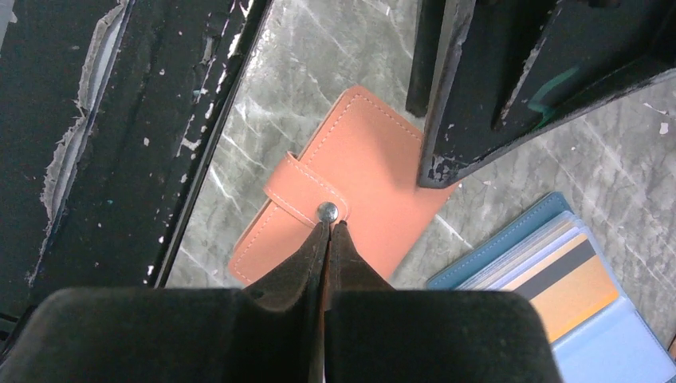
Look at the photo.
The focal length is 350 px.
Of the point at (x=621, y=214) and the point at (x=58, y=96), which sits deeper in the scene?

the point at (x=621, y=214)

What distance separates the point at (x=444, y=219) from the camera? Roughly is fine.

22 cm

How far into the scene is the point at (x=261, y=152), counting from the camera? Roughly is fine.

21 cm

The point at (x=495, y=164): less than 50 cm from camera? True or false?

true

